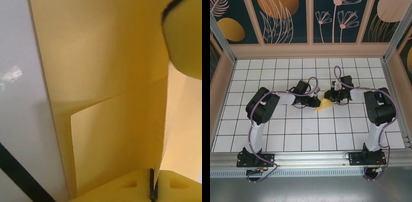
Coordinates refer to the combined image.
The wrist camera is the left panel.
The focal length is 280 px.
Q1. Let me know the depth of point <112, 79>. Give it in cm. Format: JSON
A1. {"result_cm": 9.7}

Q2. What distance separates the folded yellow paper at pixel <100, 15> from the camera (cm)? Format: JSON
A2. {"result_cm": 9.3}

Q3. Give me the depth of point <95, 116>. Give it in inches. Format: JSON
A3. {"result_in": 3.7}

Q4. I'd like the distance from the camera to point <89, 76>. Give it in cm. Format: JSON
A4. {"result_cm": 9.2}

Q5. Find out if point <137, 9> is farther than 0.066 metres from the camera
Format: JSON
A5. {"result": true}

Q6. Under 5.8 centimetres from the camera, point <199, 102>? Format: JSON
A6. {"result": false}

